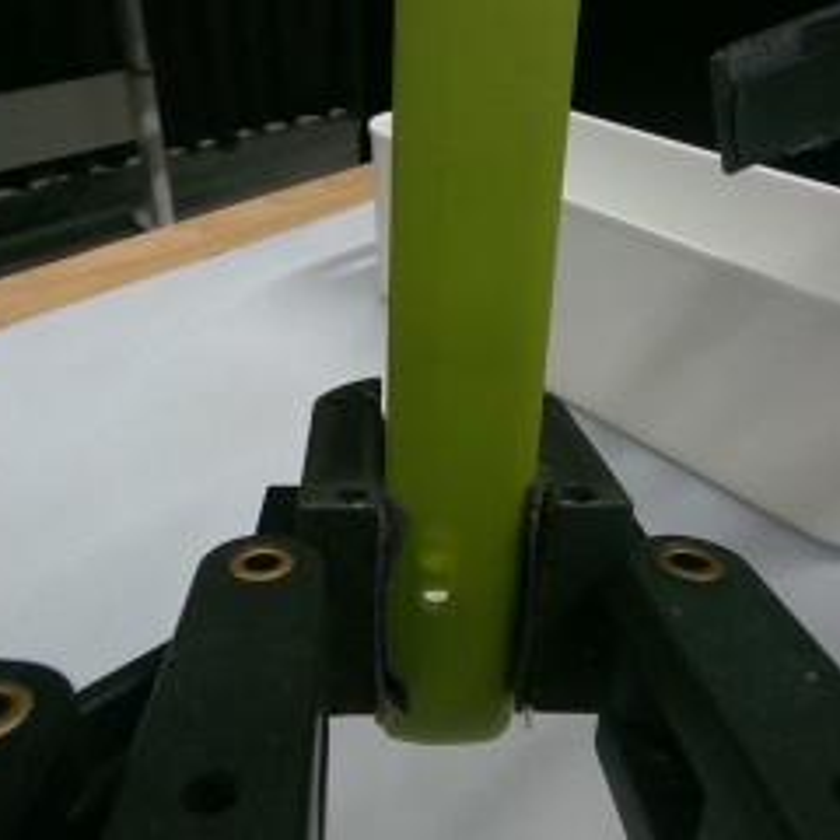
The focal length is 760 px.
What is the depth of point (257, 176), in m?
2.285
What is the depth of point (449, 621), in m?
0.084
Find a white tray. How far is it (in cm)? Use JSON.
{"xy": [796, 323], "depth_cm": 24.7}
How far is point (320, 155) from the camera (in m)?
2.435
